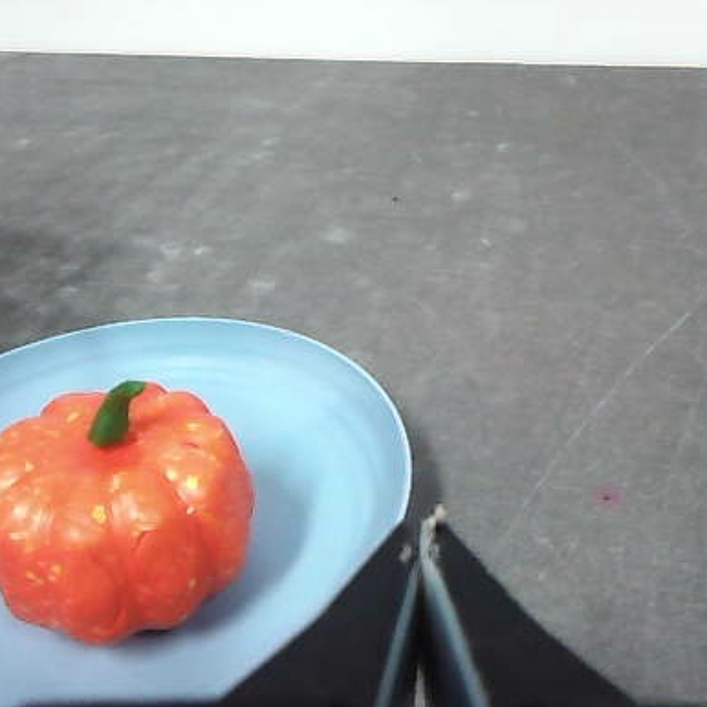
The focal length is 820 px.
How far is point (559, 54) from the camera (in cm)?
72.0
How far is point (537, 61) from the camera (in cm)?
72.8
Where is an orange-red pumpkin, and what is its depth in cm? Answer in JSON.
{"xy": [112, 515], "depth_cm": 22.3}
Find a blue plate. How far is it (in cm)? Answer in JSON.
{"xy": [315, 416], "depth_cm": 32.9}
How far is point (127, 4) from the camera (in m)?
0.769
